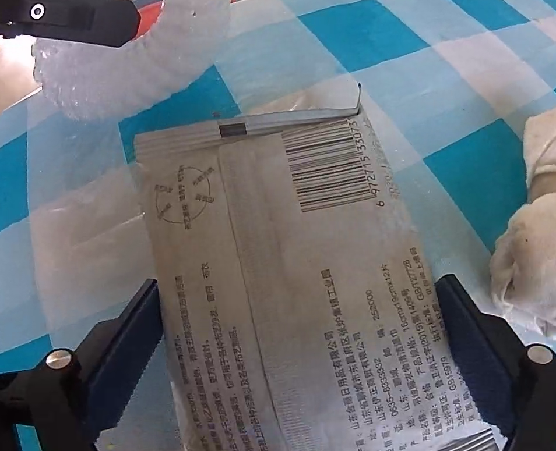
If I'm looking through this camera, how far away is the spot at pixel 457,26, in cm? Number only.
17.5
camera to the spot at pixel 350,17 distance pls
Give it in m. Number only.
0.179
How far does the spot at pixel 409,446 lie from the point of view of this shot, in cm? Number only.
8.9
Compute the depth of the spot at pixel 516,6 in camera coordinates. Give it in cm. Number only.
18.9
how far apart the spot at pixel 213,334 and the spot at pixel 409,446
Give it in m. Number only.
0.071
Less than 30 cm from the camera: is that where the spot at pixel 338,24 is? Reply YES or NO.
YES
